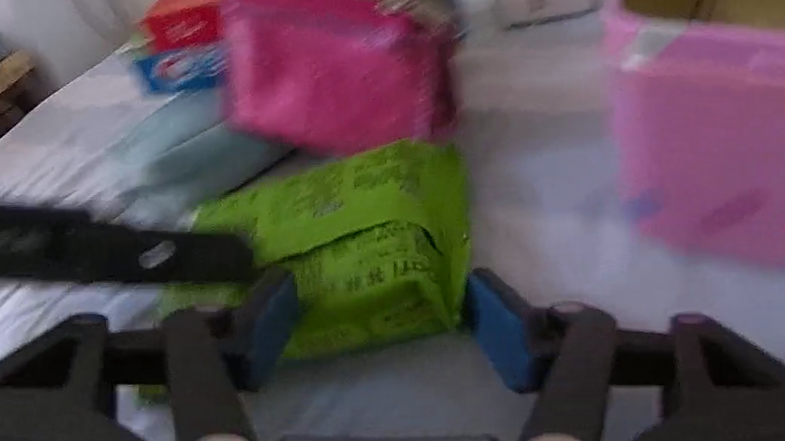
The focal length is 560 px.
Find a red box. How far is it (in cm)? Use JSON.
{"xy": [183, 19], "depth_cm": 26.6}
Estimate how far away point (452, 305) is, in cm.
14.6
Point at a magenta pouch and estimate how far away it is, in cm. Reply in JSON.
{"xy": [326, 73], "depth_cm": 22.2}
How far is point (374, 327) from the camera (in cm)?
14.7
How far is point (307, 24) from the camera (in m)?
0.22
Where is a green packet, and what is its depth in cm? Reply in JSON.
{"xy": [372, 233], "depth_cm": 14.6}
